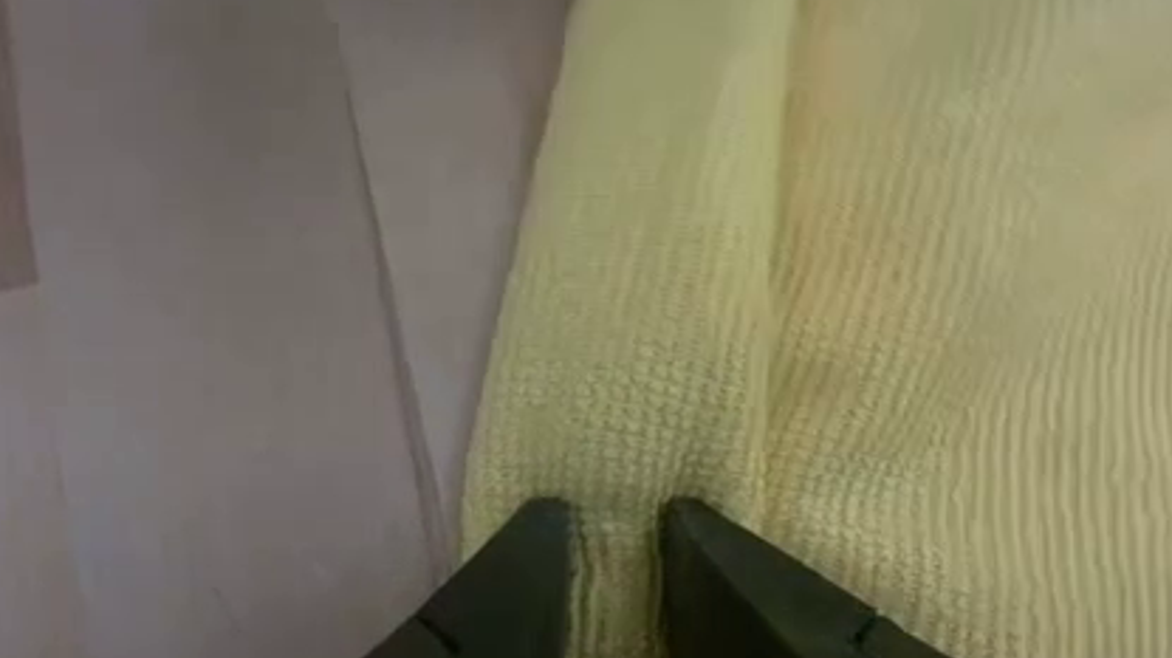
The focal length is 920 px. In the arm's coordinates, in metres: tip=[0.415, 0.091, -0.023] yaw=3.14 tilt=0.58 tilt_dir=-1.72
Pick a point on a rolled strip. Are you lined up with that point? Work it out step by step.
Rolled strip: at (608, 475)
Going straight down, the gripper lands at: (604, 532)
Offset right in the image ~ -0.001 m
Offset up in the image ~ 0.006 m
Image right, in the arm's axes = (cos(yaw), sin(yaw)) = (cos(3.14), sin(3.14)) = (-1.000, 0.002)
Image up, in the arm's axes = (-sin(yaw), cos(yaw)) = (-0.002, -1.000)
Move = offset right * image right + offset up * image up = -0.001 * (-1.000, 0.002) + 0.006 * (-0.002, -1.000) = (0.001, -0.006) m
Goal = tip + move = (0.415, 0.091) + (0.001, -0.006) = (0.416, 0.085) m
Distance to move = sqrt(0.001**2 + (-0.006)**2) = 0.006 m
Lined up (within 0.02 m)? 0.006 < 0.02, so yes
